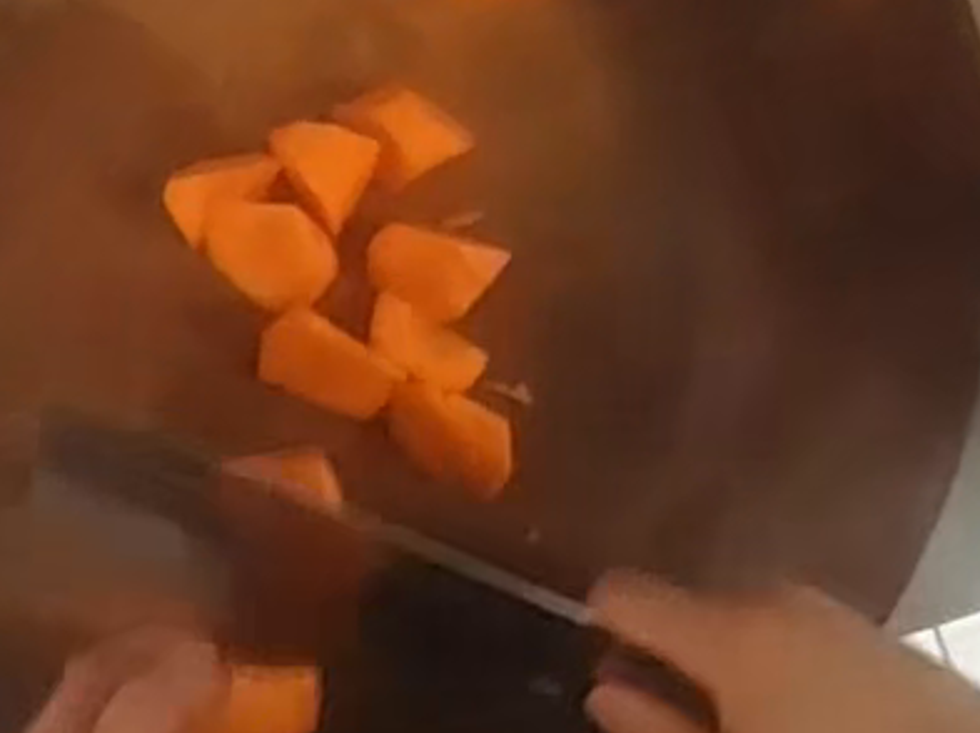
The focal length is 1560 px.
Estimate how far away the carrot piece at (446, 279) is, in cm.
53.0
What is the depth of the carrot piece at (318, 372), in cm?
52.8
